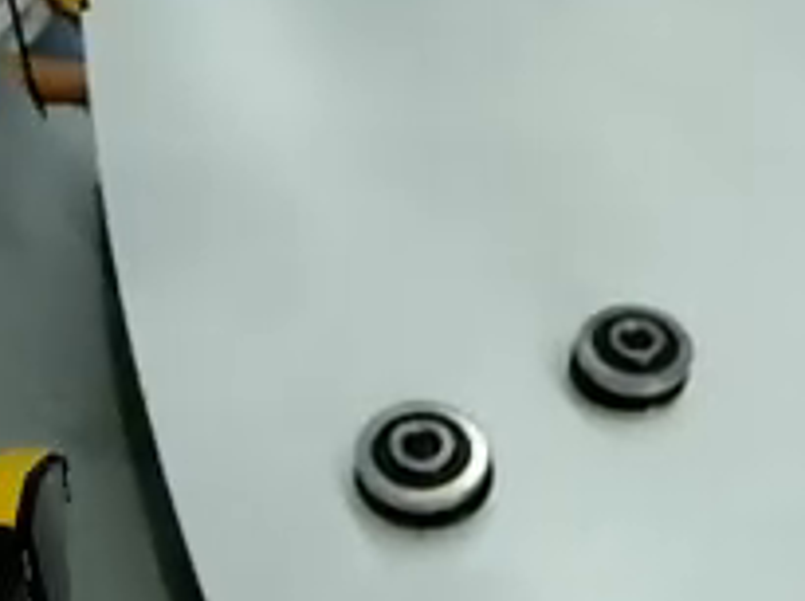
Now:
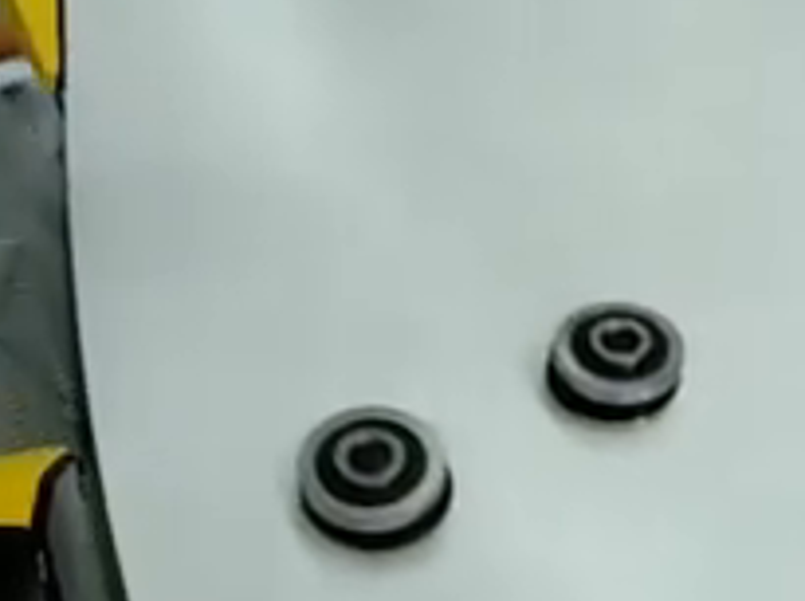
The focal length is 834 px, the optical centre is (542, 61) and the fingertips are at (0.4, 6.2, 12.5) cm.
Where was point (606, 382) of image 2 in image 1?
[625, 376]
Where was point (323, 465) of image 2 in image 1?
[379, 451]
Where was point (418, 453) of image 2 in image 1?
[463, 442]
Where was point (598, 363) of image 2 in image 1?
[617, 358]
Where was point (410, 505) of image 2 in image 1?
[457, 488]
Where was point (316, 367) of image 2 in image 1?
[360, 358]
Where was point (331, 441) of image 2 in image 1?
[386, 430]
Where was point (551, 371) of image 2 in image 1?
[574, 365]
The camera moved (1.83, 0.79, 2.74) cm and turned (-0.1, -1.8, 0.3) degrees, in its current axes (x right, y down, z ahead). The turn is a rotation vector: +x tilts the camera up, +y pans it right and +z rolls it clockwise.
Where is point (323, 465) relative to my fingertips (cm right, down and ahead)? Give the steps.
Same point in image 1: (379, 451)
Lens distortion: too large to triangulate
Depth ≈ 20.4 cm
Right of the camera ≈ -6.0 cm
Down from the camera ≈ 11.1 cm
Offset = (right, down, depth) − fingertips = (-6.0, 11.1, 20.4) − (0.4, 6.2, 12.5) = (-6.4, 4.9, 7.9) cm
Between the fingers? no
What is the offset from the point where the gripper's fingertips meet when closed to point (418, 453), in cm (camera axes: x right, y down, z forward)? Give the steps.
Same point in image 1: (463, 442)
Lens distortion: too large to triangulate
Depth ≈ 21.1 cm
Right of the camera ≈ -3.4 cm
Down from the camera ≈ 10.8 cm
Offset = (right, down, depth) − fingertips = (-3.4, 10.8, 21.1) − (0.4, 6.2, 12.5) = (-3.8, 4.6, 8.6) cm
Between the fingers? no
